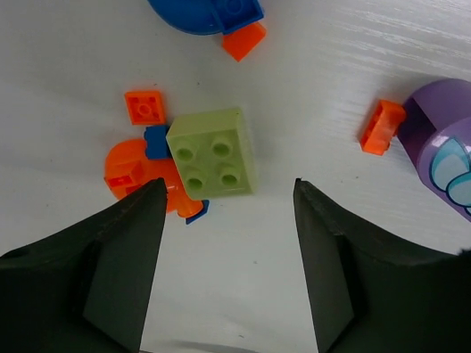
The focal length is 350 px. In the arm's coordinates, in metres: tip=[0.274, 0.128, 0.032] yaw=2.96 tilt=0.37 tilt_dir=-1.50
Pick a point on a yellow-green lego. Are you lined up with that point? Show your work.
Yellow-green lego: at (210, 146)
Where the gripper would land: (229, 179)
Offset right in the image ~ -0.008 m
Offset up in the image ~ 0.015 m
Image right, in the arm's axes = (cos(yaw), sin(yaw)) = (cos(2.96), sin(2.96)) = (-0.984, 0.181)
Image up, in the arm's axes = (-sin(yaw), cos(yaw)) = (-0.181, -0.984)
Move = offset right * image right + offset up * image up = -0.008 * (-0.984, 0.181) + 0.015 * (-0.181, -0.984) = (0.005, -0.016) m
New position = tip + move = (0.274, 0.128) + (0.005, -0.016) = (0.279, 0.112) m
Length of the move = sqrt(0.005**2 + (-0.016)**2) = 0.017 m
Lined up (within 0.02 m)? 0.017 < 0.02, so yes
